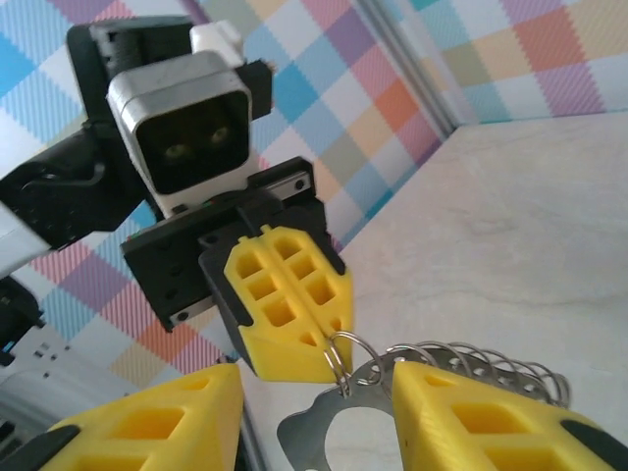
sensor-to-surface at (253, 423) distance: 60 cm
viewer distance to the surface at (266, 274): 15 cm
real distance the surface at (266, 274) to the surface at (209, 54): 8 cm
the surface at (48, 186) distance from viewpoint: 24 cm
